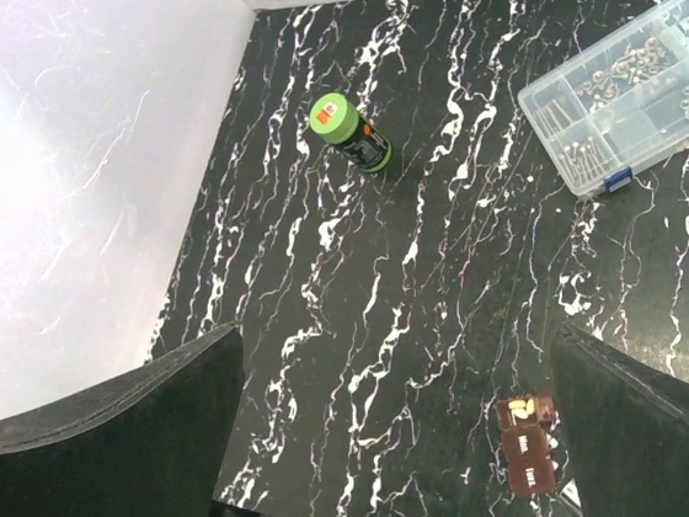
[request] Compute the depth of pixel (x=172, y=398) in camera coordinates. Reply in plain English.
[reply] Depth: 4.2 inches.
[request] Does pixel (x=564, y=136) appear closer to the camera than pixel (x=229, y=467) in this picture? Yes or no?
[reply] yes
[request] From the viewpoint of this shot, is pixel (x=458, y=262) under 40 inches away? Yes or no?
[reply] yes
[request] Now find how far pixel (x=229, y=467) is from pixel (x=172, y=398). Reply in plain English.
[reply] I get 24.4 inches.
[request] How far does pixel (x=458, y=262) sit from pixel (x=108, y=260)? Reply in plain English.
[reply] Looks like 19.6 inches.
